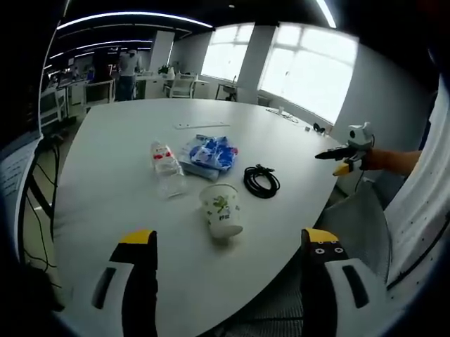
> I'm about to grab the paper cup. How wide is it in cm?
Around 6.2 centimeters across.
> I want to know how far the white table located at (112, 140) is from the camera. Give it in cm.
38.3 centimeters or so.
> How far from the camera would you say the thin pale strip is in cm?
It's roughly 65.0 centimeters from the lens.
